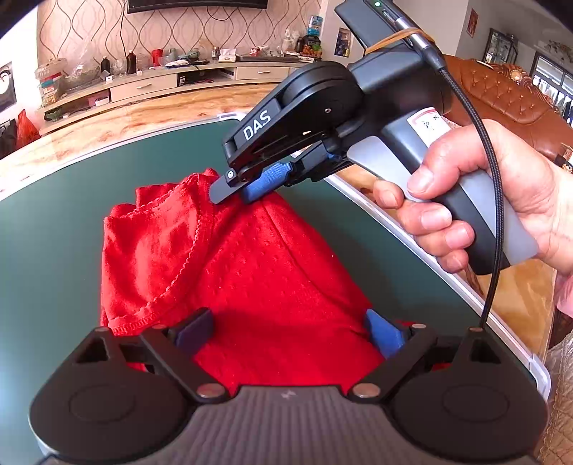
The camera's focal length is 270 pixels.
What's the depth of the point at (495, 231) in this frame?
10.5 centimetres
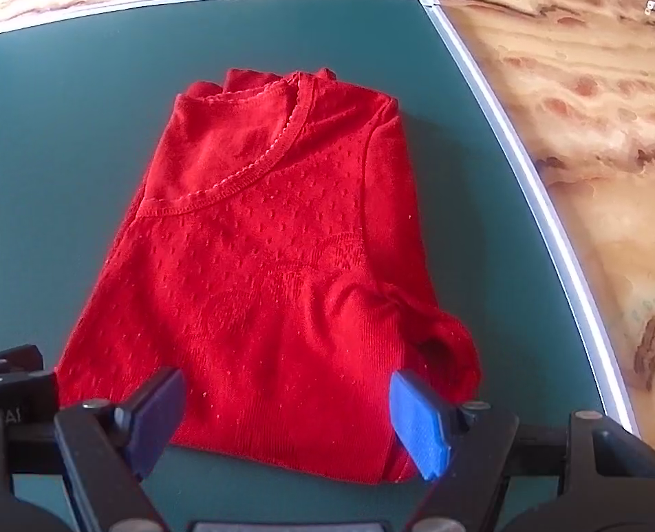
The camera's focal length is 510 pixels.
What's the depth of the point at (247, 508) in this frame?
21.5 centimetres
